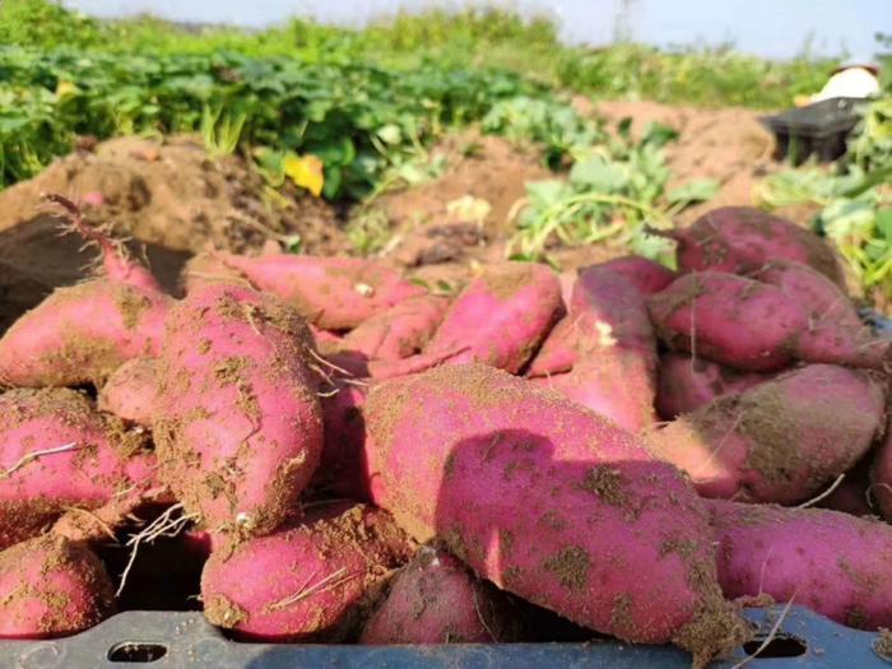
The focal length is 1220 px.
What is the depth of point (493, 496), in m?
1.04
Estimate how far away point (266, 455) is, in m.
1.06
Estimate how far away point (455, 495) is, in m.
1.05
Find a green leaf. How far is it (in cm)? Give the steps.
Position in the image: (693, 191)
Edges: (667, 199), (718, 185)
Size in the image = sqrt((718 - 667)^2 + (199 - 185)^2) = 53 px
Actual size: about 9.0 cm
Distance from the camera = focal length * actual size / size in the image = 1220 * 9.0 / 53 = 207.2 cm
